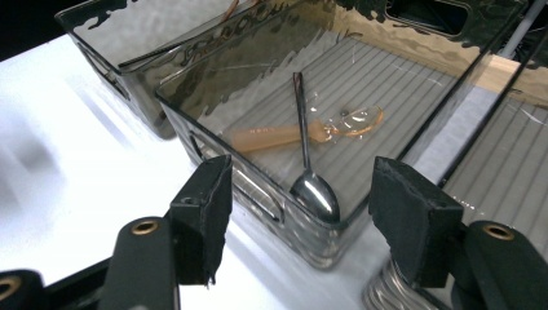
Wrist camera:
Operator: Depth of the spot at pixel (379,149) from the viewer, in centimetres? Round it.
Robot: That's 23 centimetres.
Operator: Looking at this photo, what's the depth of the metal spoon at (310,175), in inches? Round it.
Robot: That's 8 inches.
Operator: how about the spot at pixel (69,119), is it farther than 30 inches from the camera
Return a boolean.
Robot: False
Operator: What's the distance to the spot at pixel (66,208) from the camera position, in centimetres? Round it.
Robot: I'd estimate 23 centimetres.
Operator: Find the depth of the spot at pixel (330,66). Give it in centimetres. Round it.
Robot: About 31 centimetres.
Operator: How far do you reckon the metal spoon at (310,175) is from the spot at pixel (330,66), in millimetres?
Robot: It comes to 156 millimetres.
